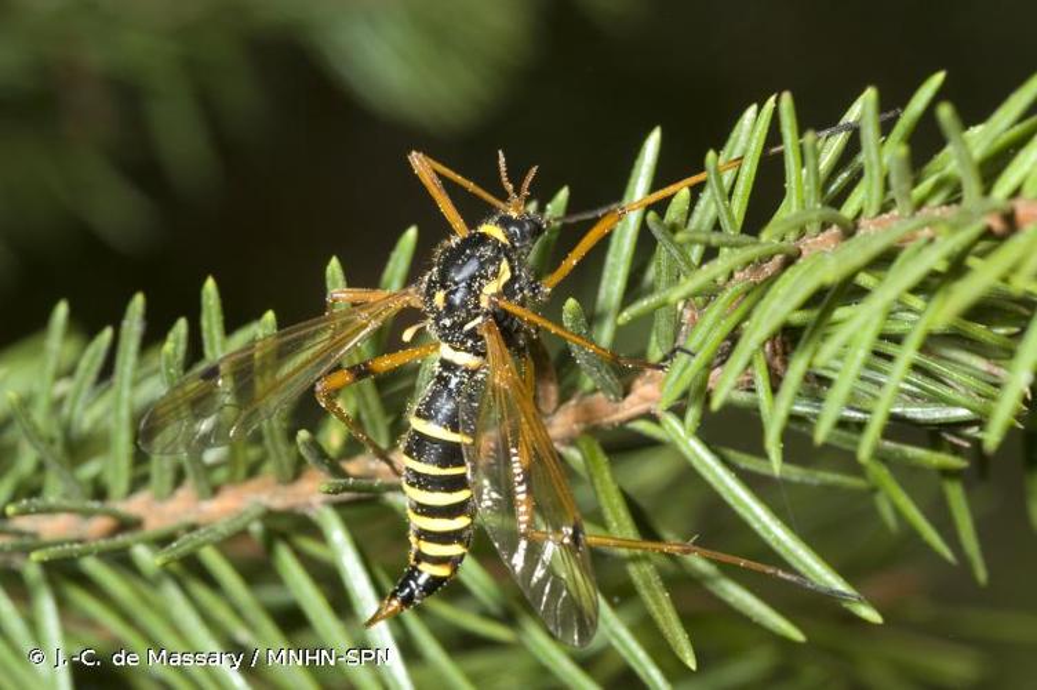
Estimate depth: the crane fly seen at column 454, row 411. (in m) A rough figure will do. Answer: 0.08 m.
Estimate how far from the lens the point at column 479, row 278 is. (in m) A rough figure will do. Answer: 0.09 m.
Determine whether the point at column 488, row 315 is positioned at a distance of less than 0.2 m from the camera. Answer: Yes.
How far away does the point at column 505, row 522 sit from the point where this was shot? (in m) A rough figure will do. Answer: 0.08 m.
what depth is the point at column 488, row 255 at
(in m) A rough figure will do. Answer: 0.09 m.
